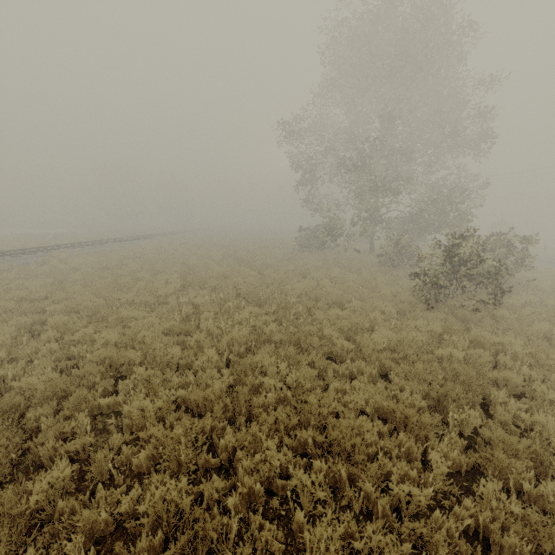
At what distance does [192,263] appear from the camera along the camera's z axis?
1845cm

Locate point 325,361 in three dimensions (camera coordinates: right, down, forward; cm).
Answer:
(120, 209, 692)

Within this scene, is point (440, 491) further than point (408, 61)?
No

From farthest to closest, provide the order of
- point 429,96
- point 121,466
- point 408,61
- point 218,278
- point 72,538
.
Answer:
point 429,96, point 408,61, point 218,278, point 121,466, point 72,538

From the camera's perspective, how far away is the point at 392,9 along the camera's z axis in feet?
56.2

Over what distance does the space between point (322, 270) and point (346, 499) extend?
14.0m

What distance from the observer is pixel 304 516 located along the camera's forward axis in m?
3.53

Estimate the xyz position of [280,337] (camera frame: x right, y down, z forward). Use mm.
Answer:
(90, 1787, 8227)

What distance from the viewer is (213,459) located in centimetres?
409

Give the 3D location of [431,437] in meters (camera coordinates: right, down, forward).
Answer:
(2.43, 2.52, 4.38)

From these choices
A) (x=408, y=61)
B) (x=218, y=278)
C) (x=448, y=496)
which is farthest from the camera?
(x=408, y=61)

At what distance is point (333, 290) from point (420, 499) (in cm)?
928

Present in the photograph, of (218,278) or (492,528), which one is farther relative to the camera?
(218,278)

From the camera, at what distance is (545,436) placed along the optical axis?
14.9 feet

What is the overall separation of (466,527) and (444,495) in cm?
44

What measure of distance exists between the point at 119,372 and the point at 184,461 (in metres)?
3.59

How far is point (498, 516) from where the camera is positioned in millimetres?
3365

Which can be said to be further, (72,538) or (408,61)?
(408,61)

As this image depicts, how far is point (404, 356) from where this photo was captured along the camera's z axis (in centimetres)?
700

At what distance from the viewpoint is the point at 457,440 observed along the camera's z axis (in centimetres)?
457
